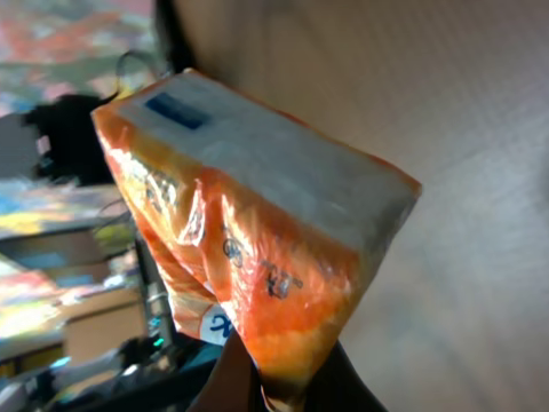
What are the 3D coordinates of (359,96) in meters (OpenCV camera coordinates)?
(0.042, -0.054, 0.185)

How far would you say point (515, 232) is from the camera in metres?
0.126

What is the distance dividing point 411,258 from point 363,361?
0.092 meters

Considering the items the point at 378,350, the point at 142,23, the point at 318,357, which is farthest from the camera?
the point at 142,23

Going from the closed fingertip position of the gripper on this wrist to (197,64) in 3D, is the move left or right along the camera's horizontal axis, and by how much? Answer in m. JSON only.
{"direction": "left", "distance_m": 0.089}

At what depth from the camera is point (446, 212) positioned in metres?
0.150

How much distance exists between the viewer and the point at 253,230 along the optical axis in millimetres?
62

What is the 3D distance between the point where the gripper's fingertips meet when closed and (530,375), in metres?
0.102

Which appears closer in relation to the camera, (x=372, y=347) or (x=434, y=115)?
(x=434, y=115)

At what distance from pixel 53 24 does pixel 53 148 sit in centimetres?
71.7

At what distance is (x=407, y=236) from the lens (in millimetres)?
173

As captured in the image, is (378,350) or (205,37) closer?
(378,350)

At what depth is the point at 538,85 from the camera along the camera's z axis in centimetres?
11.0

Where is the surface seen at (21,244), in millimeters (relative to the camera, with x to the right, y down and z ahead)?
(-976, 148, 1412)

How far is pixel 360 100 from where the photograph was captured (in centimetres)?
18.4

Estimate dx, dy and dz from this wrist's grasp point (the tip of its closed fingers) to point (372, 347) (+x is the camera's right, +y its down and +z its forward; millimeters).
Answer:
(58, 49, 123)

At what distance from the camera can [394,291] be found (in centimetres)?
19.1

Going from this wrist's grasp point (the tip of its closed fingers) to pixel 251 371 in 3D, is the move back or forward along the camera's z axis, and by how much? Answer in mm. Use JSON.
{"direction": "back", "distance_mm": 31}

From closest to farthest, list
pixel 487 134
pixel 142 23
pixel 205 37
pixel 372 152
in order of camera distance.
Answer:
1. pixel 487 134
2. pixel 372 152
3. pixel 205 37
4. pixel 142 23

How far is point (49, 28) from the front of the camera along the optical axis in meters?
0.872

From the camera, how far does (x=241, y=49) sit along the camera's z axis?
11.97 inches

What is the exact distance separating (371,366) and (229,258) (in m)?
0.192

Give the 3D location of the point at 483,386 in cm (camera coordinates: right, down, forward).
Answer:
(8.5, 7.4, 15.1)

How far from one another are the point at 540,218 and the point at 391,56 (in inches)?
3.44

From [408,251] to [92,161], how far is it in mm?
318

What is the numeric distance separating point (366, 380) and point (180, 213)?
207 millimetres
